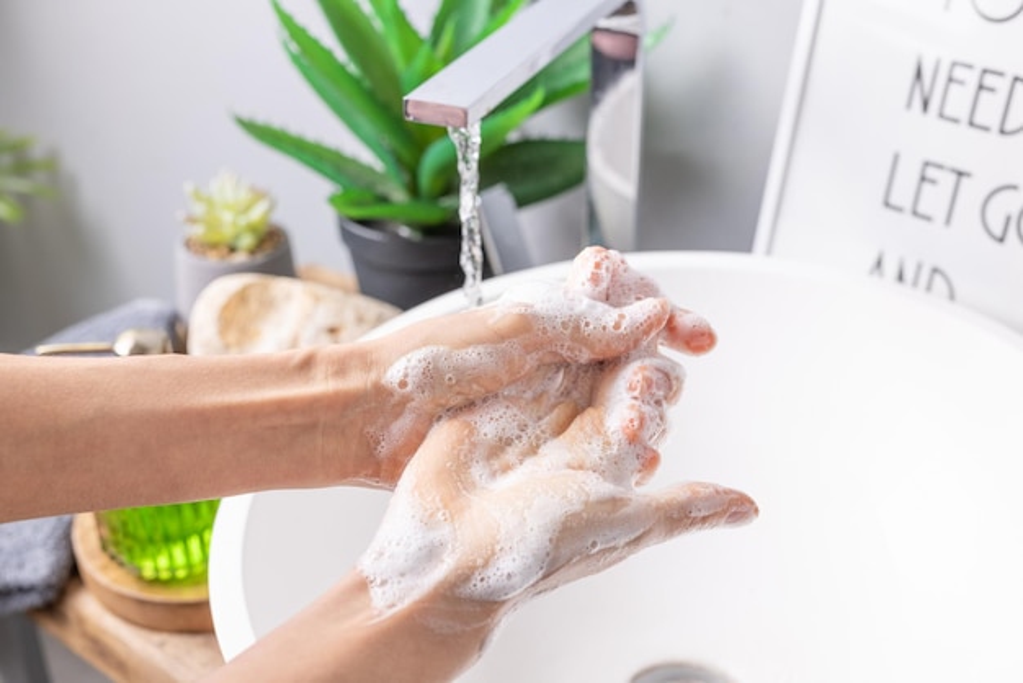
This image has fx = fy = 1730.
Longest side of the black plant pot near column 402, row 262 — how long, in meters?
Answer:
0.11 metres
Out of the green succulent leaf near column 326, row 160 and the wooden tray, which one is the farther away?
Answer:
The green succulent leaf
